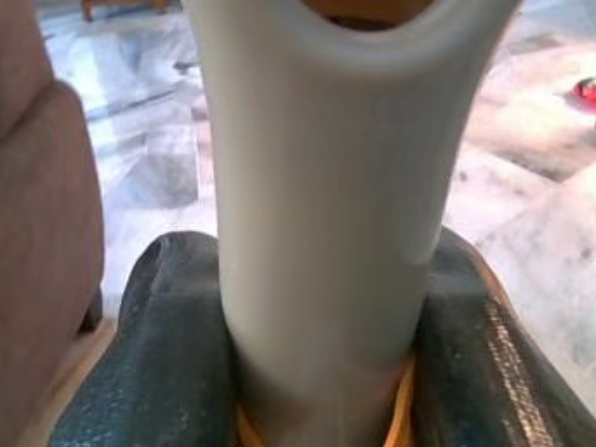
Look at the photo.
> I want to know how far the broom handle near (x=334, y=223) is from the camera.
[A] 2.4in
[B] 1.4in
A
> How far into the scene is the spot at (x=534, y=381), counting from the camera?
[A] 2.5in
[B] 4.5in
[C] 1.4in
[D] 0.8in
A
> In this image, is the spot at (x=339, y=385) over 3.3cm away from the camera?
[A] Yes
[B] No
A
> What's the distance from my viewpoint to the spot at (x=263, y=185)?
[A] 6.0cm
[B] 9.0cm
A
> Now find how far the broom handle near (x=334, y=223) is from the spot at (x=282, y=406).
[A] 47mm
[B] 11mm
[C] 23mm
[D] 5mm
C
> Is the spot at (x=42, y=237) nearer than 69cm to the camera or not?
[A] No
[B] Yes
A
